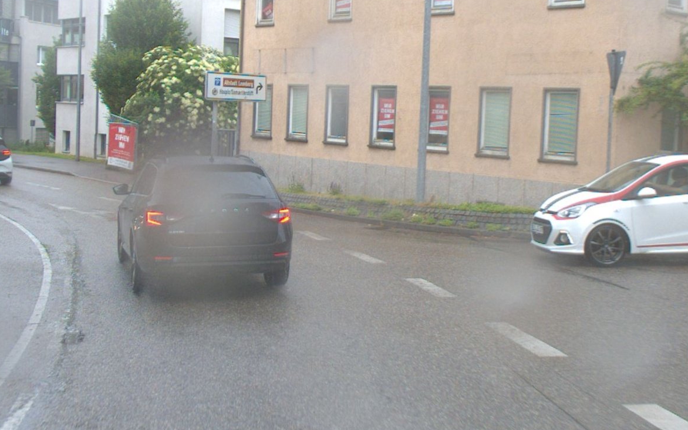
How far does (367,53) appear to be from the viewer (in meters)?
24.6

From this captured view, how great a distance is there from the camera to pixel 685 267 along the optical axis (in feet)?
43.2

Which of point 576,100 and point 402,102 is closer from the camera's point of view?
point 576,100

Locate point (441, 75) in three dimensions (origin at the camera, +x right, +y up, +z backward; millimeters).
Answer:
(2355, 3215, -22805)

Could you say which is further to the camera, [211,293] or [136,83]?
[136,83]

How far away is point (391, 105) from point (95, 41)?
95.3ft

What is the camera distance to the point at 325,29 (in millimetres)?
25866

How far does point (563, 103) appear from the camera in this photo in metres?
20.4

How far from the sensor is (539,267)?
1289 centimetres

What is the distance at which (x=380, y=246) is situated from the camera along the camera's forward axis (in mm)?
15339

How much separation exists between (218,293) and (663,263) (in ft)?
21.8

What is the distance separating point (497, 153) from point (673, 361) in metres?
14.5

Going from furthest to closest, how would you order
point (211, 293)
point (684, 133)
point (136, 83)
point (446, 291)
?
point (136, 83) > point (684, 133) > point (446, 291) > point (211, 293)

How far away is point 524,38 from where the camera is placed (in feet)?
68.6

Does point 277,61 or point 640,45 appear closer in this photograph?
point 640,45

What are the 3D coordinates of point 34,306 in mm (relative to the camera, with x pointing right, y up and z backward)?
(-3237, -912, -9954)

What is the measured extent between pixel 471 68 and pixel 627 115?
4.11 metres

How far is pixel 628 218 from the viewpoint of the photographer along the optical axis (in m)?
13.2

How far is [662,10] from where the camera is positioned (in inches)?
786

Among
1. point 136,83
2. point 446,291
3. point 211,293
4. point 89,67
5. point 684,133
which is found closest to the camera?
point 211,293

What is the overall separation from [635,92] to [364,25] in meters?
7.95

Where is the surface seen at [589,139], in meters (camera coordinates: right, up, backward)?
(5.12, 1.49, -19.79)

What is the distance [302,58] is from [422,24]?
4.68 metres
